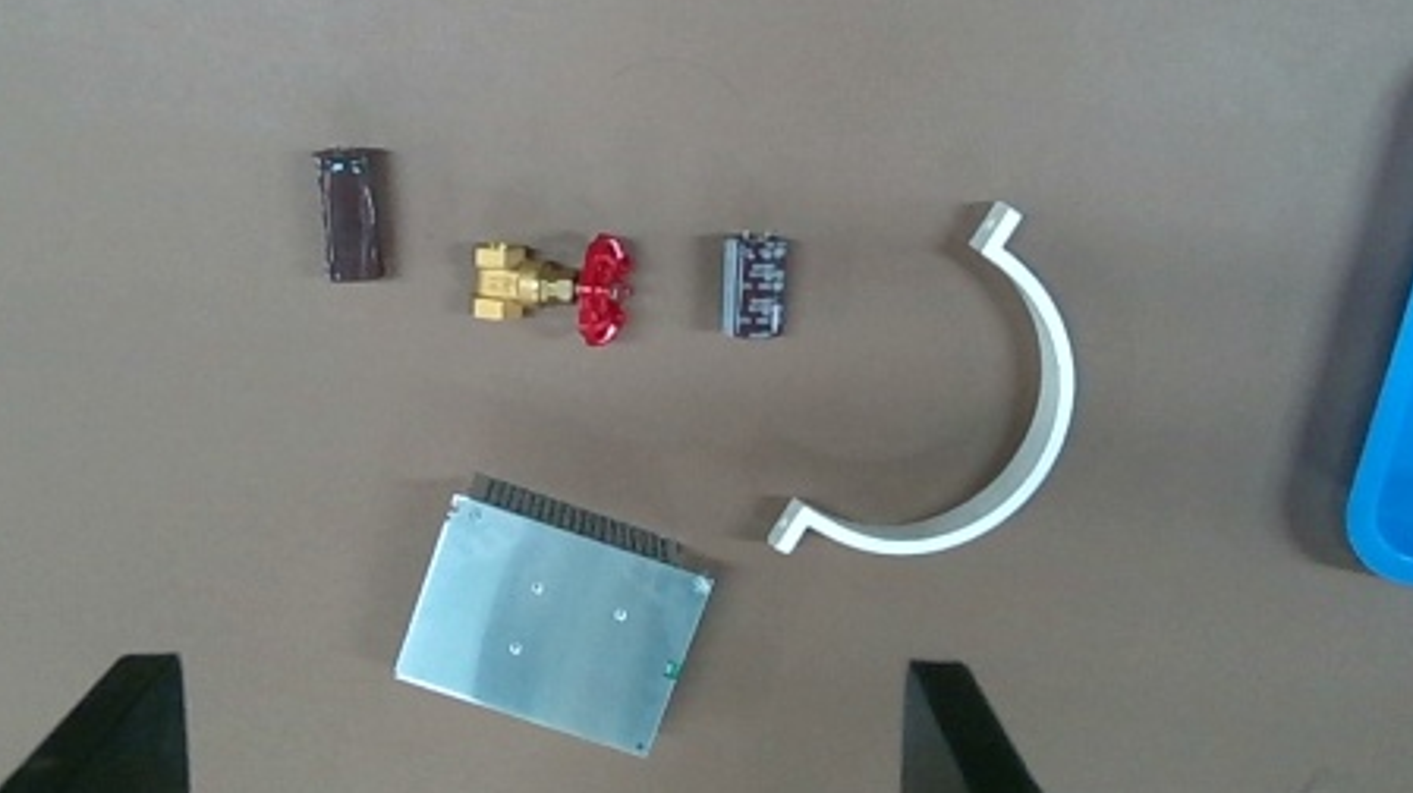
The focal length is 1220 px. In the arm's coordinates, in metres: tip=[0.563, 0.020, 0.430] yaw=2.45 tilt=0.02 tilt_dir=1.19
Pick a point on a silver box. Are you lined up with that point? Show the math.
Silver box: at (558, 615)
Going straight down, the gripper lands at: (593, 310)
Error right in the picture ≈ -0.021 m
Error up in the picture ≈ -0.149 m
Picture right, in the arm's axes = (cos(yaw), sin(yaw)) = (cos(2.45), sin(2.45)) = (-0.770, 0.638)
Picture up, in the arm's axes = (-sin(yaw), cos(yaw)) = (-0.638, -0.770)
Move = error right × picture right + error up × picture up = -0.021 × (-0.770, 0.638) + (-0.149) × (-0.638, -0.770) = (0.111, 0.101) m
New position = tip + move = (0.563, 0.020) + (0.111, 0.101) = (0.674, 0.121) m
Length of the move = √(0.111² + 0.101²) = 0.150 m
Lined up (within 0.02 m)? 0.150 ≥ 0.02, so no
